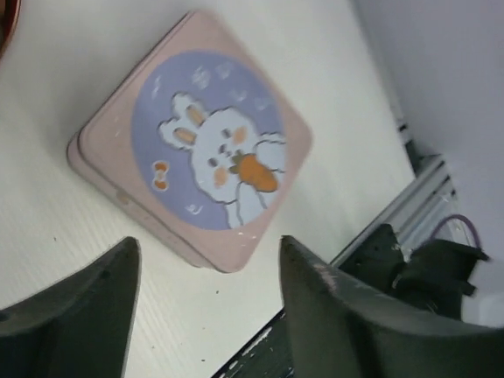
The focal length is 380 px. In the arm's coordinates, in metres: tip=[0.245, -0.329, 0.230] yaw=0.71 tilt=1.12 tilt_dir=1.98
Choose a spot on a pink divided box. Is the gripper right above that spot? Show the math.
Pink divided box: pixel (190, 147)
Spot straight below the gripper: (85, 251)
Error right in the image ≈ 0.071 m
Error up in the image ≈ 0.087 m
Image right, in the arm's axes = (cos(yaw), sin(yaw)) = (cos(0.71), sin(0.71)) = (0.758, 0.652)
Image up, in the arm's axes = (-sin(yaw), cos(yaw)) = (-0.652, 0.758)
Move = error right × image right + error up × image up = 0.071 × (0.758, 0.652) + 0.087 × (-0.652, 0.758) = (-0.003, 0.112) m
Goal = tip + move = (0.245, -0.329) + (-0.003, 0.112) = (0.242, -0.217) m
Distance to move = √((-0.003)² + 0.112²) = 0.112 m
Lined up (within 0.02 m)? 0.112 ≥ 0.02, so no
